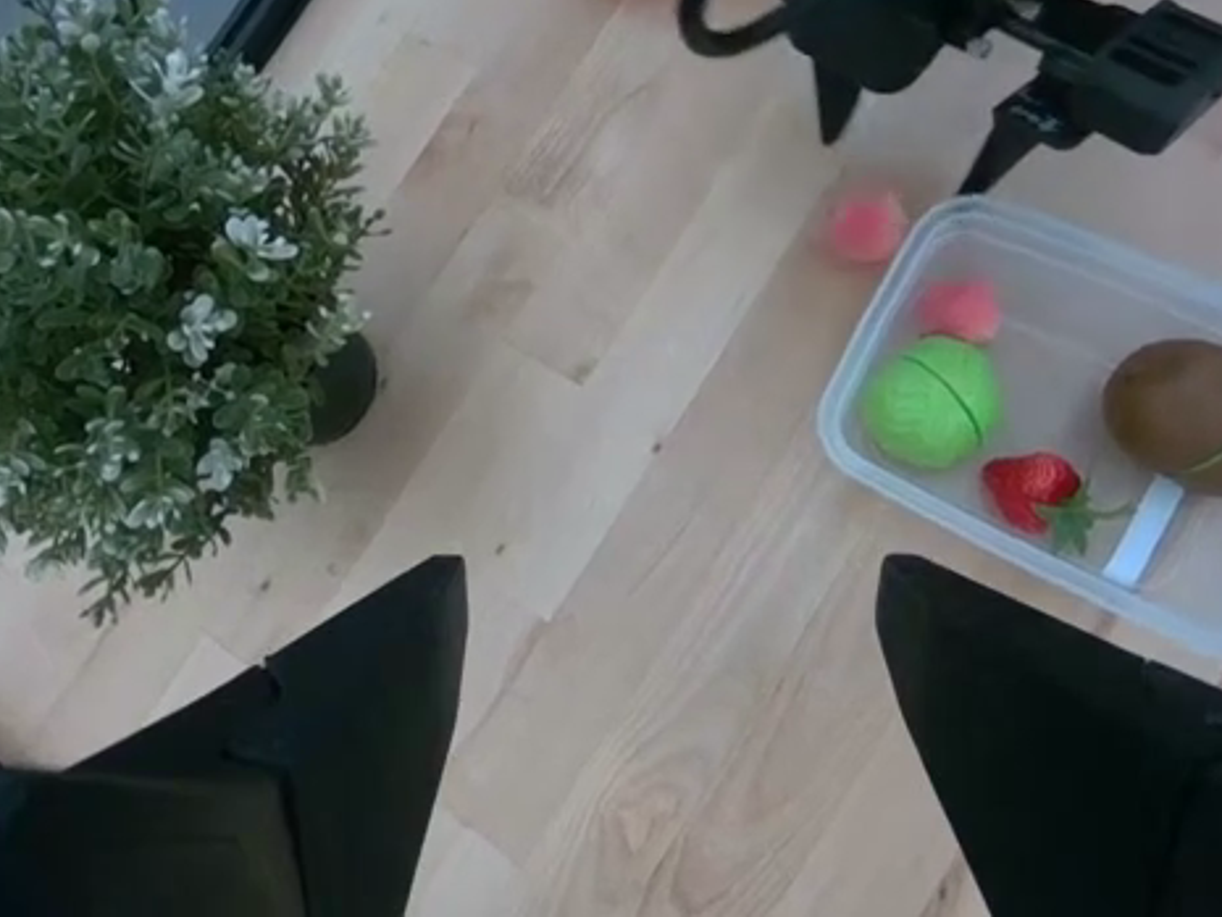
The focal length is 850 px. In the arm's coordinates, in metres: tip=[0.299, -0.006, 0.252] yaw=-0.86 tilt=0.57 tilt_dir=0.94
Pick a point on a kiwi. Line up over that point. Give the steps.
Kiwi: pixel (1204, 408)
Where the gripper would land: (718, 622)
Error right in the picture ≈ 0.175 m
Error up in the picture ≈ 0.072 m
Picture right, in the arm's axes = (cos(yaw), sin(yaw)) = (cos(-0.86), sin(-0.86)) = (0.652, -0.758)
Picture up, in the arm's axes = (-sin(yaw), cos(yaw)) = (0.758, 0.652)
Move = error right × picture right + error up × picture up = 0.175 × (0.652, -0.758) + 0.072 × (0.758, 0.652) = (0.169, -0.086) m
Goal = tip + move = (0.299, -0.006) + (0.169, -0.086) = (0.468, -0.092) m
Distance to move = √(0.169² + (-0.086)²) = 0.190 m
Lined up before moving (within 0.02 m)? 0.190 ≥ 0.02, so no
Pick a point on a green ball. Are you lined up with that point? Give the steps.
Green ball: pixel (928, 392)
Where the gripper would land: (718, 622)
Error right in the picture ≈ 0.084 m
Error up in the picture ≈ 0.086 m
Picture right, in the arm's axes = (cos(yaw), sin(yaw)) = (cos(-0.86), sin(-0.86)) = (0.652, -0.758)
Picture up, in the arm's axes = (-sin(yaw), cos(yaw)) = (0.758, 0.652)
Move = error right × picture right + error up × picture up = 0.084 × (0.652, -0.758) + 0.086 × (0.758, 0.652) = (0.120, -0.008) m
Goal = tip + move = (0.299, -0.006) + (0.120, -0.008) = (0.419, -0.014) m
Distance to move = √(0.120² + (-0.008)²) = 0.120 m
Lined up (within 0.02 m)? 0.120 ≥ 0.02, so no
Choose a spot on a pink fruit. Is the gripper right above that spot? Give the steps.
Pink fruit: pixel (957, 313)
Where the gripper would land: (718, 622)
Error right in the picture ≈ 0.101 m
Error up in the picture ≈ 0.122 m
Picture right, in the arm's axes = (cos(yaw), sin(yaw)) = (cos(-0.86), sin(-0.86)) = (0.652, -0.758)
Picture up, in the arm's axes = (-sin(yaw), cos(yaw)) = (0.758, 0.652)
Move = error right × picture right + error up × picture up = 0.101 × (0.652, -0.758) + 0.122 × (0.758, 0.652) = (0.158, 0.003) m
Goal = tip + move = (0.299, -0.006) + (0.158, 0.003) = (0.457, -0.003) m
Distance to move = √(0.158² + 0.003²) = 0.158 m
Lined up (within 0.02 m)? 0.158 ≥ 0.02, so no
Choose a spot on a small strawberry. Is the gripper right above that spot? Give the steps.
Small strawberry: pixel (1034, 484)
Where the gripper would land: (718, 622)
Error right in the picture ≈ 0.123 m
Error up in the picture ≈ 0.051 m
Picture right, in the arm's axes = (cos(yaw), sin(yaw)) = (cos(-0.86), sin(-0.86)) = (0.652, -0.758)
Picture up, in the arm's axes = (-sin(yaw), cos(yaw)) = (0.758, 0.652)
Move = error right × picture right + error up × picture up = 0.123 × (0.652, -0.758) + 0.051 × (0.758, 0.652) = (0.119, -0.060) m
Goal = tip + move = (0.299, -0.006) + (0.119, -0.060) = (0.418, -0.066) m
Distance to move = √(0.119² + (-0.060)²) = 0.133 m
Lined up (within 0.02 m)? 0.133 ≥ 0.02, so no
